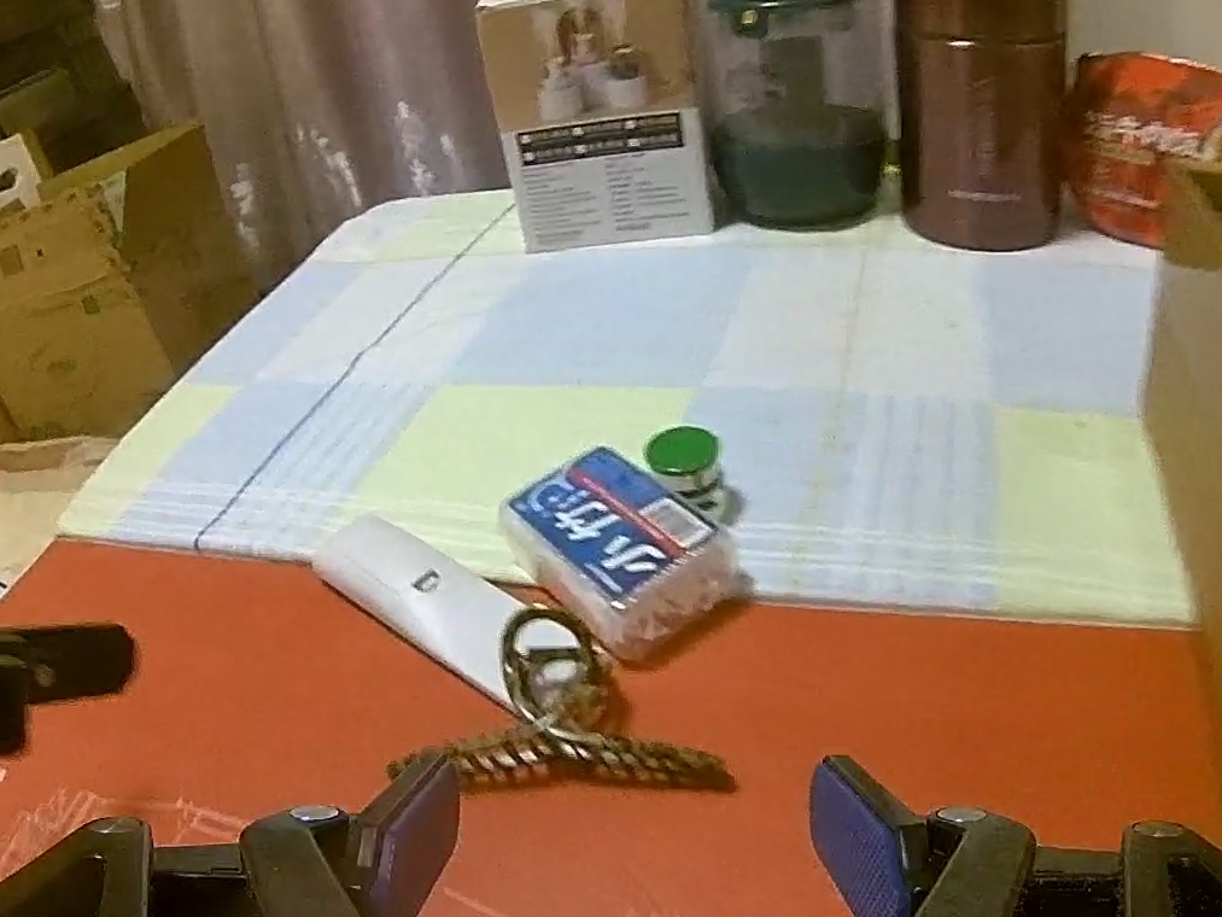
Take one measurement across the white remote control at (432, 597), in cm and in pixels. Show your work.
Real size ≈ 3.7 cm
Edges: (405, 638), (457, 561)
Apparent size = √((457 − 405)² + (638 − 561)²) = 93 px
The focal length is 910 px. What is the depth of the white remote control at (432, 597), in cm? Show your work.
Distance = focal length × real size / apparent size = 910 × 3.7 / 93 = 36.2 cm
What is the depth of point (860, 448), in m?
0.392
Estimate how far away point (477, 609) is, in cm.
33.9
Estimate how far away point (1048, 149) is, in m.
0.485
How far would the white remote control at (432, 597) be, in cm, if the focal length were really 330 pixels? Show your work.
Distance = focal length × real size / apparent size = 330 × 3.7 / 93 = 13.1 cm
